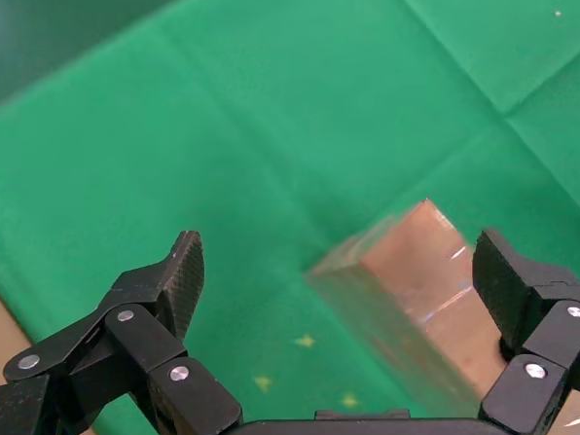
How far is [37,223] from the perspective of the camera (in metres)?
0.43

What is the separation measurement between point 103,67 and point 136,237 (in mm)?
184

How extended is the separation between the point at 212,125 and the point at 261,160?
0.210 feet

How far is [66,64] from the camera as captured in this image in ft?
1.49

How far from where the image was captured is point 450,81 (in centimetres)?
49.1

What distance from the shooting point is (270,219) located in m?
0.46

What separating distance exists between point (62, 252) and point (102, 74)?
0.19 metres

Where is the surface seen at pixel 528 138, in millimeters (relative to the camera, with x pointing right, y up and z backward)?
(287, 95, -492)

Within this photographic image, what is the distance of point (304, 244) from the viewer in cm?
45.5

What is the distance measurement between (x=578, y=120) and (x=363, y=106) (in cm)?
27.2

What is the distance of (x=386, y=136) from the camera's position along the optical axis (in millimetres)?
478

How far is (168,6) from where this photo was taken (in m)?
0.47

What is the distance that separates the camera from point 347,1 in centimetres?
49.1

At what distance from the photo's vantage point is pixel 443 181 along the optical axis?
1.568 ft

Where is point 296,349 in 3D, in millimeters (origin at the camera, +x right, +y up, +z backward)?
(7, -139, -443)

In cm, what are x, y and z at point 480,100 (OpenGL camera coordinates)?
(22.6, 13.9, -49.1)

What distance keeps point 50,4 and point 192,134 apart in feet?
0.68

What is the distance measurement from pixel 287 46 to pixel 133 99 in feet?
0.58
